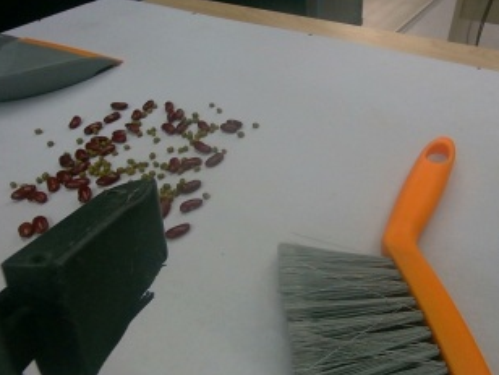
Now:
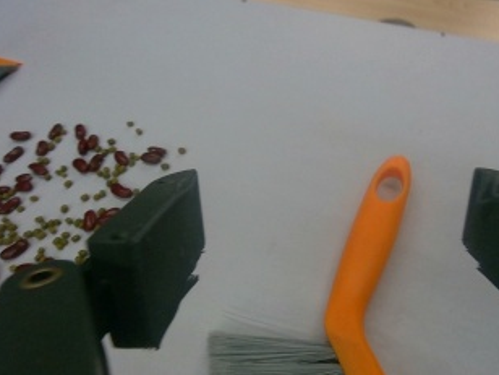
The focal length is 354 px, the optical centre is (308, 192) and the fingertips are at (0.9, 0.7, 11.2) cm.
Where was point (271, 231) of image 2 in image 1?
[331, 184]
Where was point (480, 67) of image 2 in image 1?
out of view
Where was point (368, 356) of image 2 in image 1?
[423, 263]
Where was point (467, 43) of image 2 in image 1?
out of view
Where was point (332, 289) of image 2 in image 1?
[389, 220]
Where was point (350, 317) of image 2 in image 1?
[406, 236]
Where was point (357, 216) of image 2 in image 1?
[410, 173]
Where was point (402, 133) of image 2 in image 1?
[445, 127]
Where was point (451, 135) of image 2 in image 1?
[487, 132]
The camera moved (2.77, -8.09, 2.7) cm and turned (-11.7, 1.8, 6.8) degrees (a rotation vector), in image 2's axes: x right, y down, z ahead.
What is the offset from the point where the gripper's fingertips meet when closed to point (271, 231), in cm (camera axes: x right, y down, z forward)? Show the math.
In image 1: (331, 184)
Lens distortion: small
Without the rotation = (331, 184) rotated by (11.7, -1.8, -6.8) degrees = (315, 108)
Disparity in y = 108 - 231 = -123 px
Pixels from centre = 108 - 192 = -84 px
Depth = (focal length · move down - pixels from centre · move ahead) / disparity = (354 · (-8.09) - (-84) · 2.7) / (-123) = (-2863.86 - (-226.8)) / (-123) = -2637.06 / (-123) = 21.4 cm
Right of the camera = (x - centre x) · depth / focal length = (271 - 308) · 21.4 / 354 = -2.2 cm
Down from the camera = (y - centre y) · depth / focal length = (231 - 192) · 21.4 / 354 = 2.4 cm
From the fingertips = (right, down, depth) - fingertips = (-2.2, 2.4, 21.4) - (0.9, 0.7, 11.2) = (-3.1, 1.7, 10.2) cm
Is that point where the fingertips would close? no
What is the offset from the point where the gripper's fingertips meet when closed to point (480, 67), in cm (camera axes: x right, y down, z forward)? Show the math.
In image 1: out of view, so can't triangulate
Depth ≈ 27.7 cm
Right of the camera ≈ 13.6 cm
Down from the camera ≈ -9.9 cm
From the fingertips = (right, down, depth) - fingertips = (13.6, -9.9, 27.7) - (0.9, 0.7, 11.2) = (12.7, -10.6, 16.5) cm
Is that point where the fingertips would close? no
